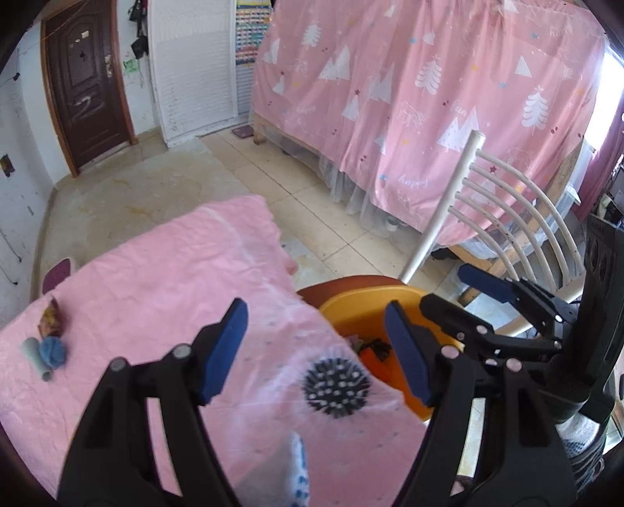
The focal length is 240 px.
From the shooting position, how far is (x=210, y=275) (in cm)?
20.3

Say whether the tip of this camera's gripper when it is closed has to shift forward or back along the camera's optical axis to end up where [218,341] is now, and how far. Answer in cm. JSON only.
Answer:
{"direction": "back", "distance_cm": 5.1}

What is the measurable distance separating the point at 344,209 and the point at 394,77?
2.705 ft

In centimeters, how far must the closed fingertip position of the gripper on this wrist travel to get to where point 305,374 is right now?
6.5

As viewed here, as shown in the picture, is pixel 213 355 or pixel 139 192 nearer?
pixel 213 355

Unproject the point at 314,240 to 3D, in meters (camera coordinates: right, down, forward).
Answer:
(-0.007, -0.033, 1.277)

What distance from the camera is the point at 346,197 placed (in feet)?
4.502

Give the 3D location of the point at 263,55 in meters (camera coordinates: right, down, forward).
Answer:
(-0.382, -1.386, 1.315)

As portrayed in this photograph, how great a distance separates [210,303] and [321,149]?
52.31 inches

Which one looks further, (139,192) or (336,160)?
(139,192)

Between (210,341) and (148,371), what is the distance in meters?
0.028

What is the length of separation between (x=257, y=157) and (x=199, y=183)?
0.498 metres

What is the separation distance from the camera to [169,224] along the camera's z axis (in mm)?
243

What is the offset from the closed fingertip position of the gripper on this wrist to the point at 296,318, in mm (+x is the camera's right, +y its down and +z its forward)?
(-15, 25, 63)

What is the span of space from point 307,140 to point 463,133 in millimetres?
940

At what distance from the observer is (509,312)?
40.77 inches

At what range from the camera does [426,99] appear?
0.861m

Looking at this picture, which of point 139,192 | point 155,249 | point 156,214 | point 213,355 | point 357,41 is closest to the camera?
point 213,355

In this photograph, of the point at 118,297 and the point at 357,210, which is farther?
the point at 357,210

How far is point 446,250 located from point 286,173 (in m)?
1.168

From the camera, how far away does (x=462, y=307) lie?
105.5 centimetres

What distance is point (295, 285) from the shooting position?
1.093m

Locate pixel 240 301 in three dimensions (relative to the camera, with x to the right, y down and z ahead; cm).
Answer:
(-3.6, 2.6, 10.9)

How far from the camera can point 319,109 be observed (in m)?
1.251

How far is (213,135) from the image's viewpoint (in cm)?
199.4

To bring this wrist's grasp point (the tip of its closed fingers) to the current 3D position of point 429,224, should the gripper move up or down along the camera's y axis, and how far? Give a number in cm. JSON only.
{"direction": "up", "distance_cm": 8.5}

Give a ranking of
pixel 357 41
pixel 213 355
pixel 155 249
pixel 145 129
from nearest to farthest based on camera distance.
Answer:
pixel 213 355
pixel 155 249
pixel 357 41
pixel 145 129
